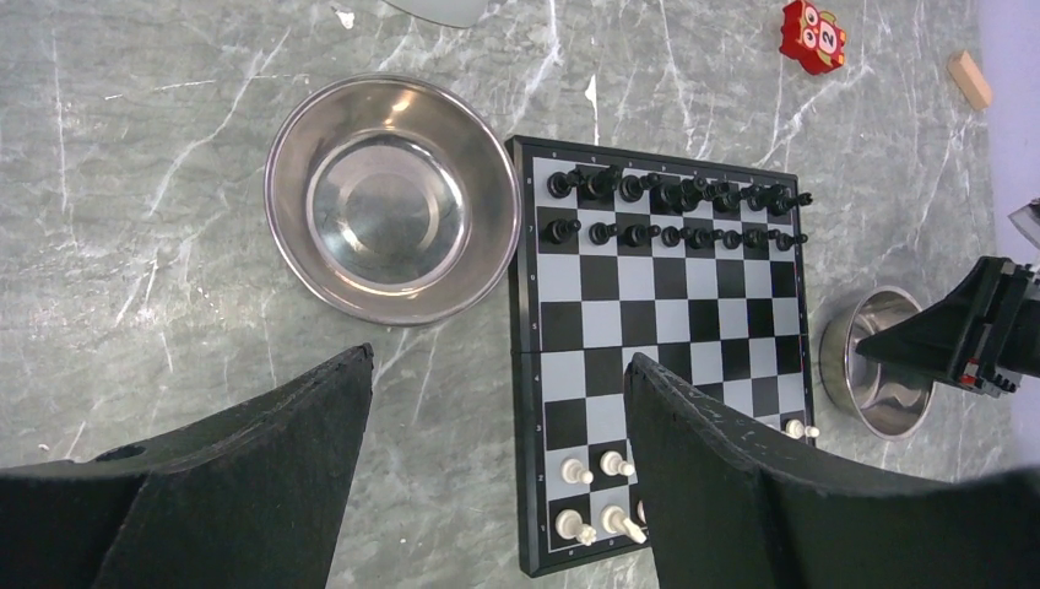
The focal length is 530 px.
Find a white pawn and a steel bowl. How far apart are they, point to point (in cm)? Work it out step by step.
White pawn: pixel (572, 528), depth ≈ 33.8 cm
Steel bowl: pixel (391, 187), depth ≈ 32.1 cm
Difference in the image plane ≈ 24.2 cm
Depth difference = 33.8 - 32.1 = 1.7 cm
Straight-line distance = √(difference in the image plane² + depth difference²) = √(24.2² + 1.7²) = 24.3 cm
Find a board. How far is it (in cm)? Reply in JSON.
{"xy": [702, 307], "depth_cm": 40.6}
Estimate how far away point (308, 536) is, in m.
0.104
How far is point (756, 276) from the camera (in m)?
0.435
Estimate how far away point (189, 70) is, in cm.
28.0
